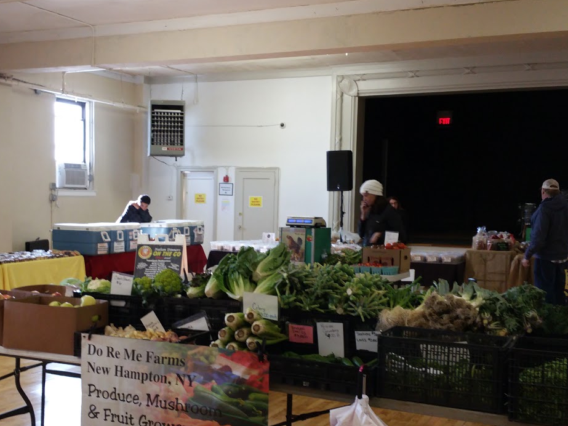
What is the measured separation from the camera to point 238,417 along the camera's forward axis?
9.34ft

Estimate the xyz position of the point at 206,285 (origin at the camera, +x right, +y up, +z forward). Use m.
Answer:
(-0.40, -0.37, 3.55)

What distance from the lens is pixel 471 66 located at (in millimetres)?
10618

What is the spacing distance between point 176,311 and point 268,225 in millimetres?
8388

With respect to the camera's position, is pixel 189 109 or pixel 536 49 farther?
pixel 189 109

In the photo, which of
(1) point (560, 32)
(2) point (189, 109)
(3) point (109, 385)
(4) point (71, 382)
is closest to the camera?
(3) point (109, 385)

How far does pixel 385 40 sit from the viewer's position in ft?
25.2

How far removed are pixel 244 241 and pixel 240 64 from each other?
299 centimetres

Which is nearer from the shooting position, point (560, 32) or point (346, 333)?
point (346, 333)

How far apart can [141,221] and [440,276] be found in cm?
452

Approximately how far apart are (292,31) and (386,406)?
6.01 m

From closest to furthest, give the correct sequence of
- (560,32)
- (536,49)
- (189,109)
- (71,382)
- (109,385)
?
(109,385), (71,382), (560,32), (536,49), (189,109)

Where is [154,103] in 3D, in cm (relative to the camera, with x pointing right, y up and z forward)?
(-224, 191, 1189)

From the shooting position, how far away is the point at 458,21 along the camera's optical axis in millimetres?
7364

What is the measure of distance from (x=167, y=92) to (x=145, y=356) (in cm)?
1008

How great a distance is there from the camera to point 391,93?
11224 mm

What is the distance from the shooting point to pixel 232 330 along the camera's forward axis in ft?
9.89

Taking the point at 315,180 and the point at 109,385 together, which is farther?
the point at 315,180

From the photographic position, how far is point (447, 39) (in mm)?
7420

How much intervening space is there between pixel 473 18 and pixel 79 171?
6.63 metres

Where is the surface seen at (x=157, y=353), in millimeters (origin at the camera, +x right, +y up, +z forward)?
(-546, -607, 2958)

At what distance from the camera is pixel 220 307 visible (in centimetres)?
338

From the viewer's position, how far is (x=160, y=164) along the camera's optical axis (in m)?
12.6
